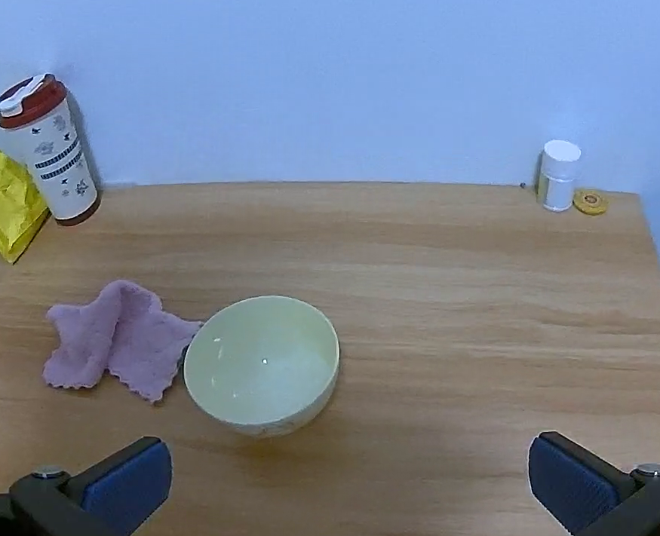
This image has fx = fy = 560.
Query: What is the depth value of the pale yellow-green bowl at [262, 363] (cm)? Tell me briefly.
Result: 43.0 cm, roughly.
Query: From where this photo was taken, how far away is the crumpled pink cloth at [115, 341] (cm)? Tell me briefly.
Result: Roughly 49.0 cm.
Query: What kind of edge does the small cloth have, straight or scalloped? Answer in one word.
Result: Scalloped
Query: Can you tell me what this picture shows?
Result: A robot's two gripper tips reach over a wooden table with a pale green bowl, a pinkish-purple cloth, a tumbler, a yellow packet, a small white bottle and a small round yellow item near a plain wall.
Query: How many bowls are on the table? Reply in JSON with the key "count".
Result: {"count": 1}
